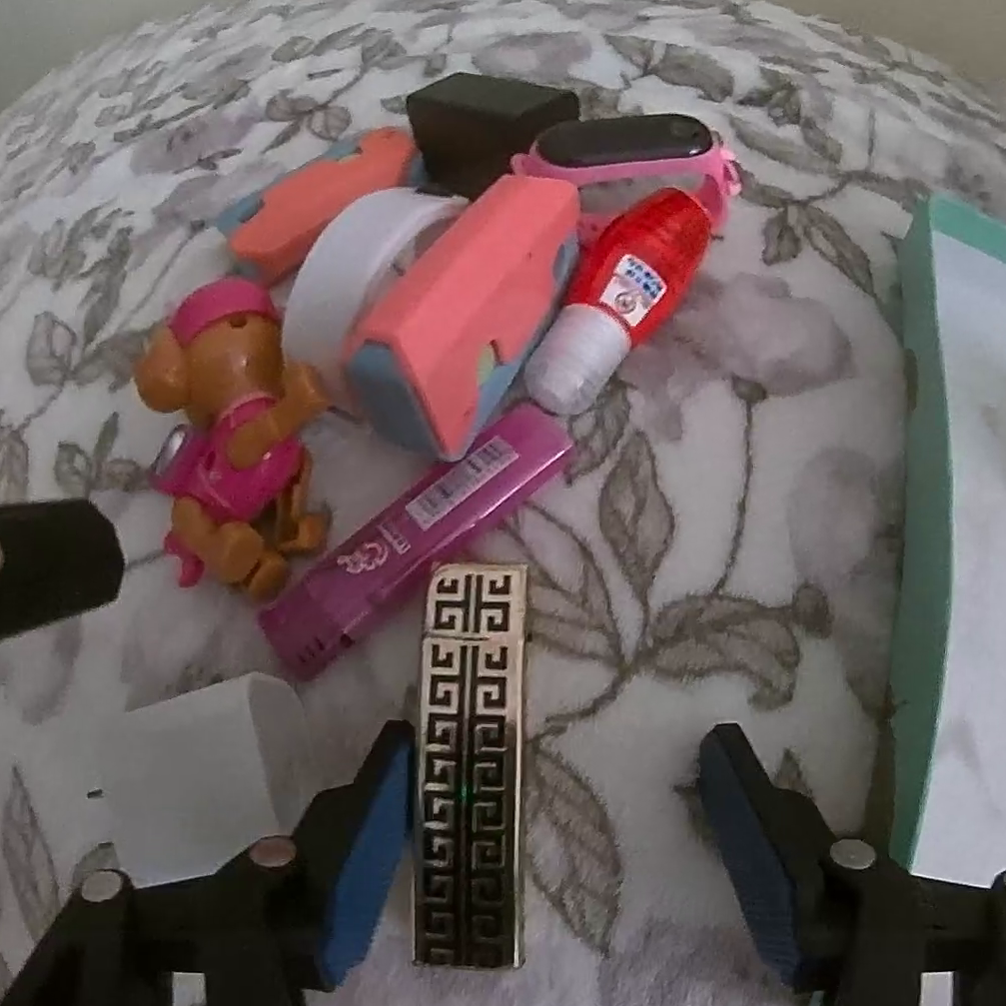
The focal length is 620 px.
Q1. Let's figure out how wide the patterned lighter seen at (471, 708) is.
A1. 1.9 centimeters

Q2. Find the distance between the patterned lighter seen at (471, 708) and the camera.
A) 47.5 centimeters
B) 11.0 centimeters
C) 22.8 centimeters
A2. B)

